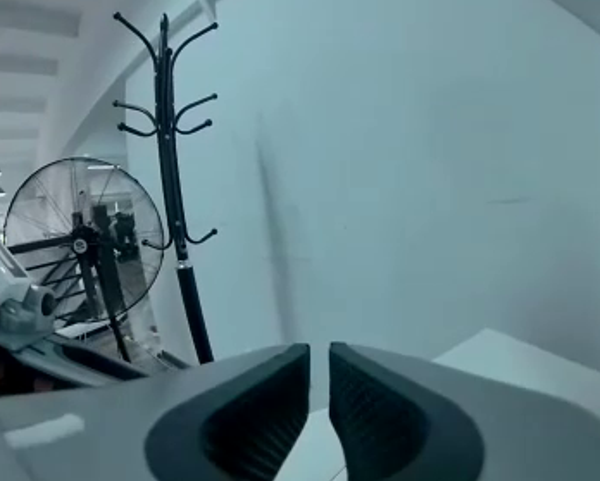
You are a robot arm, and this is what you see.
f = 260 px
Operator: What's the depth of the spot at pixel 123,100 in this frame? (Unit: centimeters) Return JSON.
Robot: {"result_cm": 164.6}
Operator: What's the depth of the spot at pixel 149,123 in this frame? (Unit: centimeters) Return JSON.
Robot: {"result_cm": 141.0}
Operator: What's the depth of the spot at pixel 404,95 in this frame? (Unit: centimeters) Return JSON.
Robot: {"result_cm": 63.6}
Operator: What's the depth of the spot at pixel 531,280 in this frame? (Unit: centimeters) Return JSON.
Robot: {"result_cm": 54.1}
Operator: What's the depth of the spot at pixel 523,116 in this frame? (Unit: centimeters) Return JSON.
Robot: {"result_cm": 47.8}
